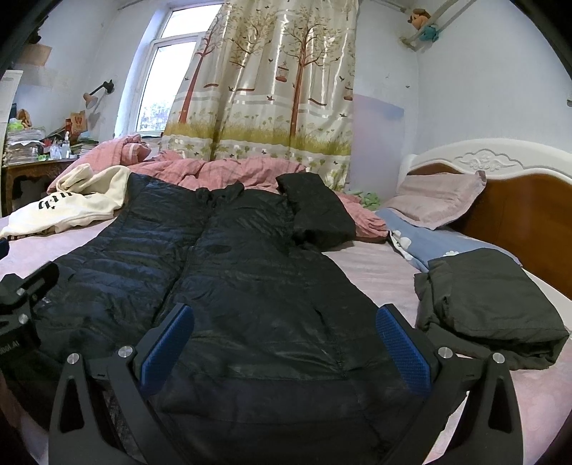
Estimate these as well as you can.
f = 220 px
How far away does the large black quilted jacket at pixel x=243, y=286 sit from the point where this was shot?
That's 29 centimeters.
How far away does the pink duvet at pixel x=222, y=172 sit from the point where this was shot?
That's 79 centimeters.
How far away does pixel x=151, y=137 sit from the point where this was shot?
That's 126 centimeters.
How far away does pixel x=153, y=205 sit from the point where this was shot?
That's 46 centimeters.
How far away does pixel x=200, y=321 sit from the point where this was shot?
That's 21 centimeters.
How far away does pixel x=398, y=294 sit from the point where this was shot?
That's 37 centimeters.
